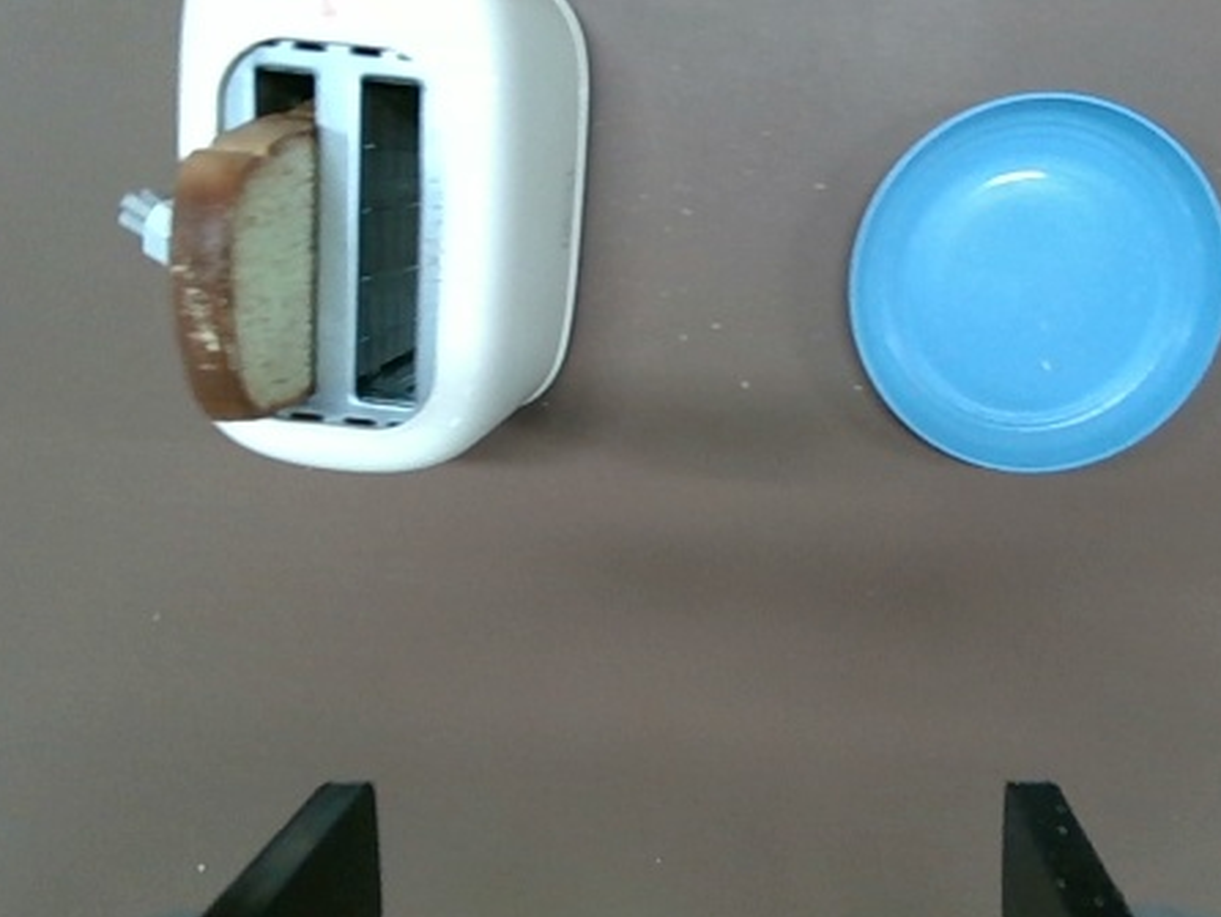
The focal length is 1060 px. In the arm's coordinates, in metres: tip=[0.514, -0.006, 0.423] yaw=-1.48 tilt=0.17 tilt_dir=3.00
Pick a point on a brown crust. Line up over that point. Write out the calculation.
Brown crust: pixel (214, 173)
Where the gripper would land: (773, 317)
Error right in the picture ≈ -0.179 m
Error up in the picture ≈ 0.090 m
Picture right, in the arm's axes = (cos(yaw), sin(yaw)) = (cos(-1.48), sin(-1.48)) = (0.091, -0.996)
Picture up, in the arm's axes = (-sin(yaw), cos(yaw)) = (0.996, 0.091)
Move = error right × picture right + error up × picture up = -0.179 × (0.091, -0.996) + 0.090 × (0.996, 0.091) = (0.073, 0.186) m
Target = tip + move = (0.514, -0.006) + (0.073, 0.186) = (0.587, 0.180) m
Distance to move = √(0.073² + 0.186²) = 0.200 m
Lined up already (within 0.02 m)? 0.200 ≥ 0.02, so no
